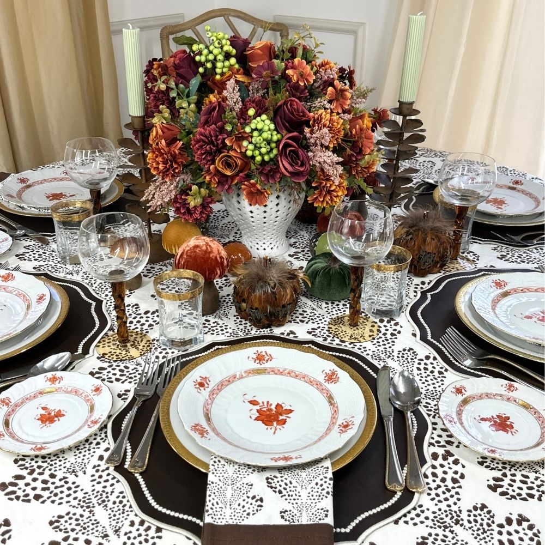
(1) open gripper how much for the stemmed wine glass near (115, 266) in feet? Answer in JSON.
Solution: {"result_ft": 0.3}
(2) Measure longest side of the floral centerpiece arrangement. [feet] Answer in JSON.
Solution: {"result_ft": 1.3}
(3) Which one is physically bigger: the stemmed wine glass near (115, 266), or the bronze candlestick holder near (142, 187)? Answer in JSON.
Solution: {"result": "bronze candlestick holder"}
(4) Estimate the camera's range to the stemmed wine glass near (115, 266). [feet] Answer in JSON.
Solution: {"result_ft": 4.7}
